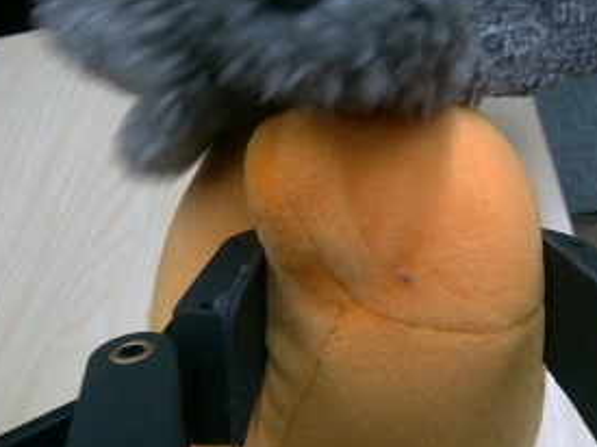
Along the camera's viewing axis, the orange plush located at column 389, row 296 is 0.074 m out.
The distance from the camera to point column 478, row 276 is 0.073 m.
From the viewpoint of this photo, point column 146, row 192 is 0.304 m away.
